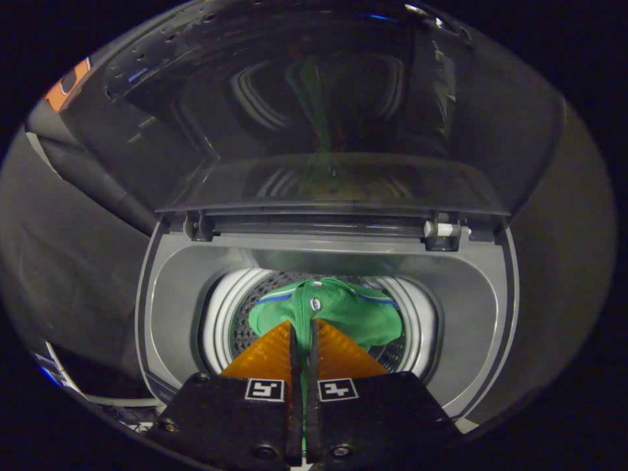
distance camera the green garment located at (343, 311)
13.6 centimetres
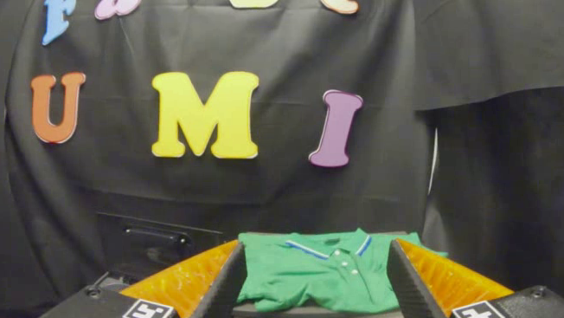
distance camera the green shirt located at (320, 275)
41.1 centimetres
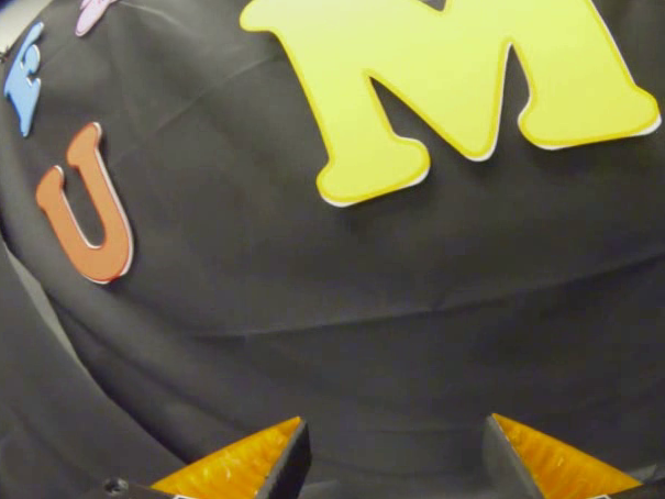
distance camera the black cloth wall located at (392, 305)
37.3 centimetres
